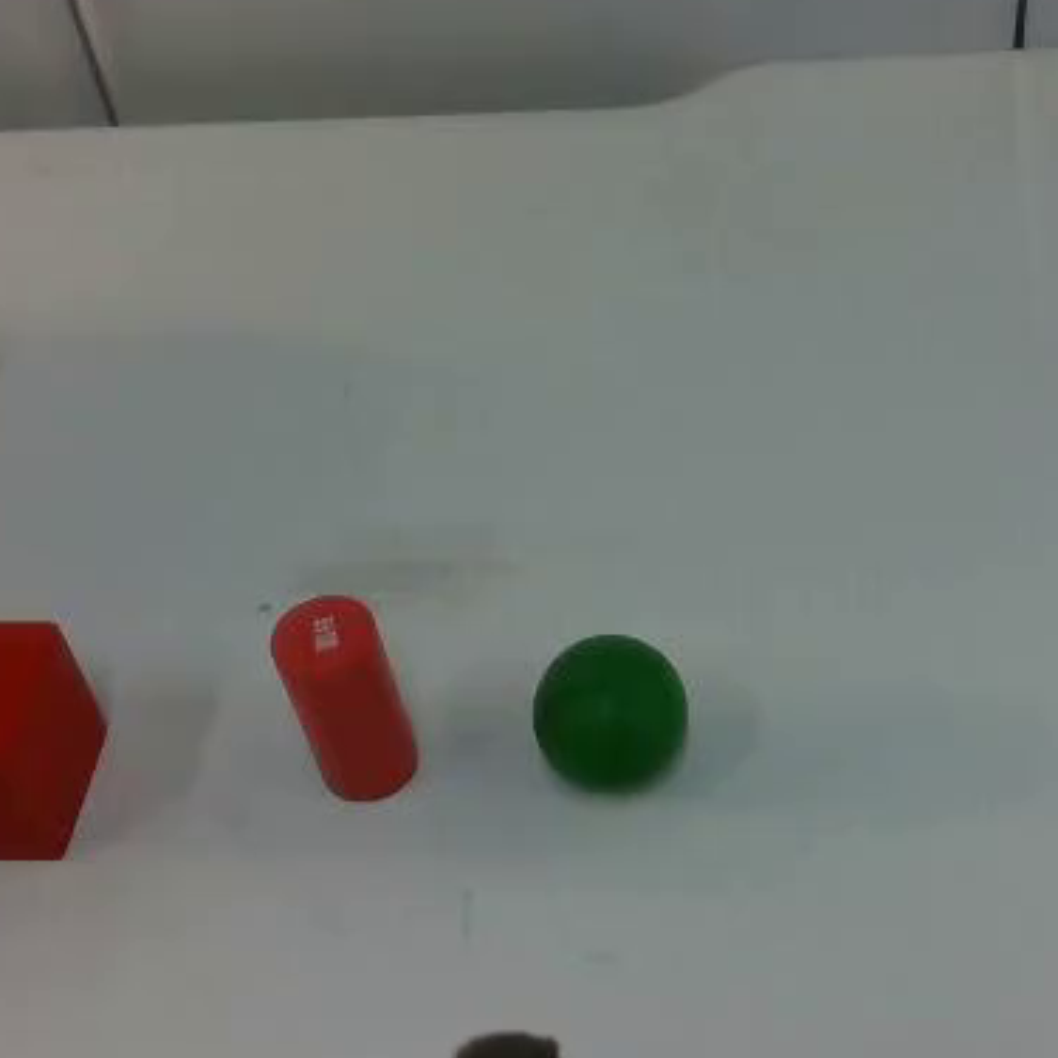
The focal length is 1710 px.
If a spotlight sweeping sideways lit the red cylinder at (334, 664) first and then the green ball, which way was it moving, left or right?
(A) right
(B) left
(A)

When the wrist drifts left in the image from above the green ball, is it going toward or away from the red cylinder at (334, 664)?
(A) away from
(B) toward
(B)

